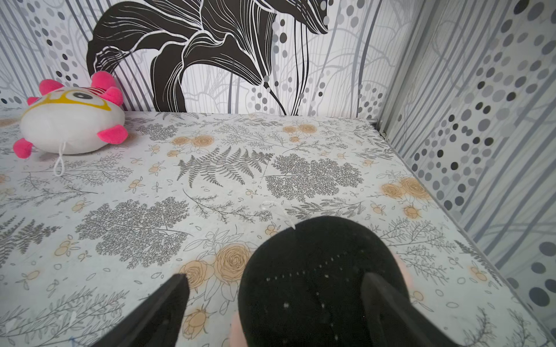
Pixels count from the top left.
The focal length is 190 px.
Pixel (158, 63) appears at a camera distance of 16.0 in.
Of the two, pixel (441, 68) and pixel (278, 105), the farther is pixel (278, 105).
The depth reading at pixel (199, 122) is 16.5 in.
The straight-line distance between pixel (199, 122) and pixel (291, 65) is 8.9 in.
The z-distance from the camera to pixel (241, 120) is 17.0 in.
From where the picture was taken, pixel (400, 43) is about 15.3 in away.
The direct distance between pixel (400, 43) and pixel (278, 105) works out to 10.6 in.
